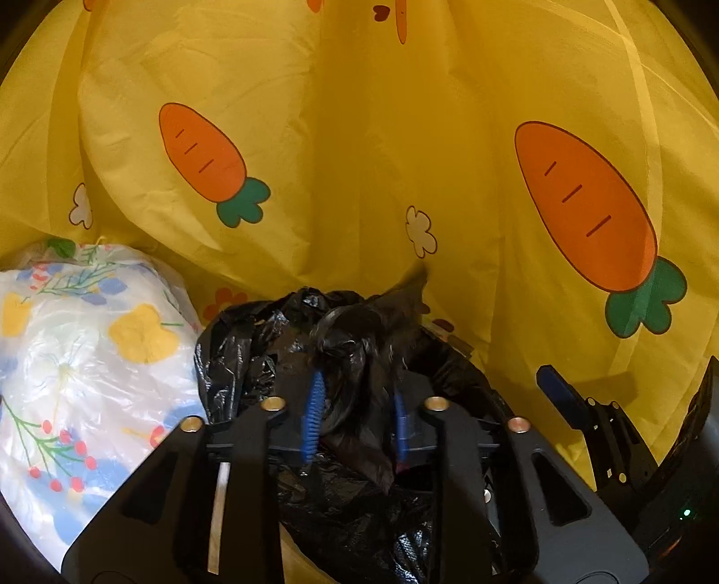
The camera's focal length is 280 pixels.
How far back from the lens is the spot at <300, 148>?
A: 0.244 meters
B: 0.136 meters
Answer: A: 0.244 meters
How far does the camera sit from the spot at <277, 292>?
A: 0.351 meters
B: 0.169 meters
C: 0.728 meters
Answer: A: 0.351 meters
i need the depth for the spot at <204, 331>
A: 0.196 meters
B: 0.387 meters
Answer: A: 0.196 meters
Distance from camera: which is greater, the spot at <587, 312> or the spot at <477, 433>?
A: the spot at <477, 433>
B: the spot at <587, 312>
Answer: B: the spot at <587, 312>
Determine the distance from the spot at <422, 123> to the spot at <587, 312>.
A: 0.403 meters
B: 0.233 meters
Answer: B: 0.233 meters
how much further is the spot at <422, 123> than the spot at <249, 378> from the cam
A: 0.070 meters
B: 0.033 meters
Answer: A: 0.070 meters
Can you estimate how far the spot at <277, 292> is from the spot at <204, 331>?
A: 0.159 meters
B: 0.111 meters
Answer: A: 0.159 meters
